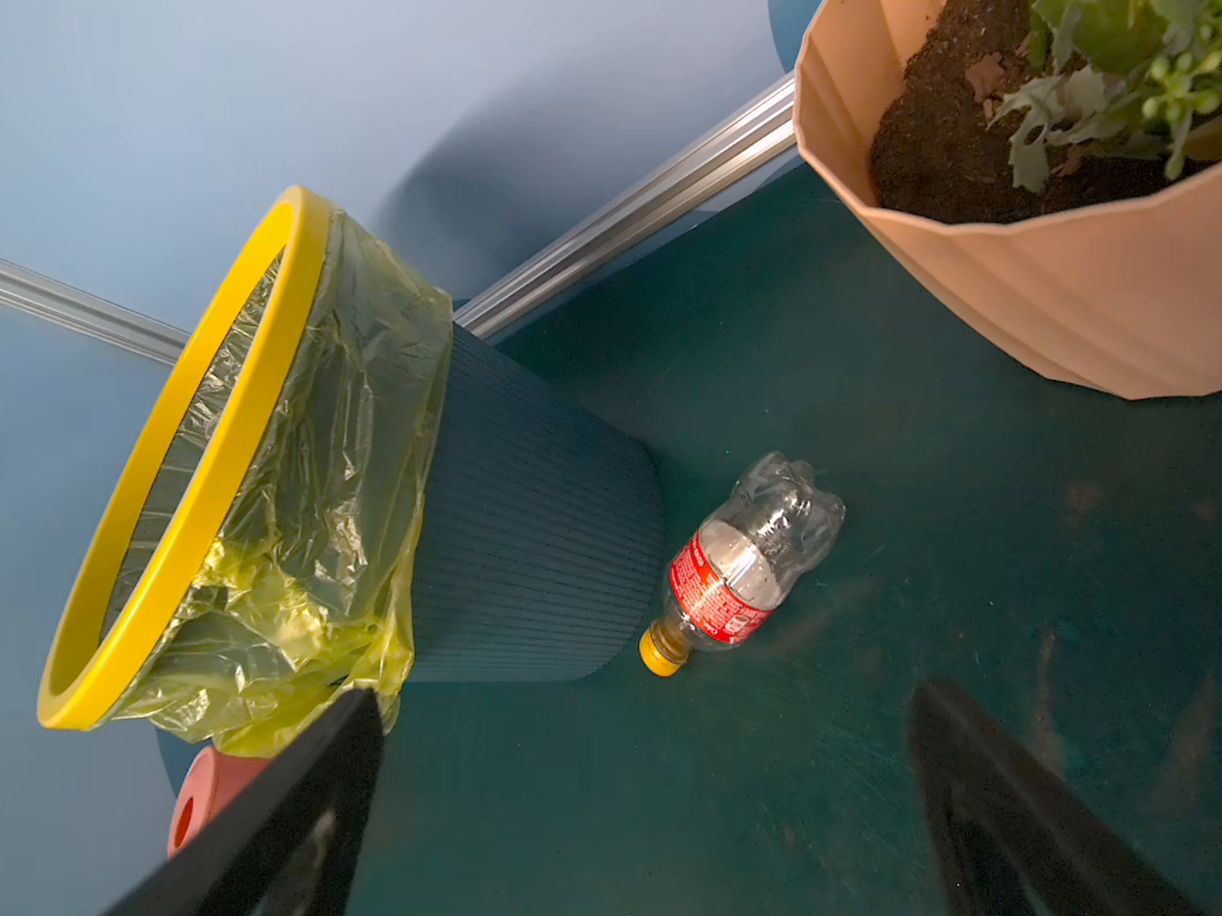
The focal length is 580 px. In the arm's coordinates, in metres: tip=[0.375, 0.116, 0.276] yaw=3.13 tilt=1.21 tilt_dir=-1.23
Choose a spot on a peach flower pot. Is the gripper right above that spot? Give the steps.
Peach flower pot: at (1178, 290)
Going straight down, the gripper lands at: (1027, 765)
Gap right in the picture ≈ 0.109 m
Gap up in the picture ≈ 0.105 m
Picture right, in the arm's axes = (cos(yaw), sin(yaw)) = (cos(3.13), sin(3.13)) = (-1.000, 0.012)
Picture up, in the arm's axes = (-sin(yaw), cos(yaw)) = (-0.012, -1.000)
Move = gap right × picture right + gap up × picture up = 0.109 × (-1.000, 0.012) + 0.105 × (-0.012, -1.000) = (-0.110, -0.104) m
New position = tip + move = (0.375, 0.116) + (-0.110, -0.104) = (0.265, 0.012) m
Distance to move = √((-0.110)² + (-0.104)²) = 0.151 m
Lined up (within 0.02 m)? 0.151 ≥ 0.02, so no
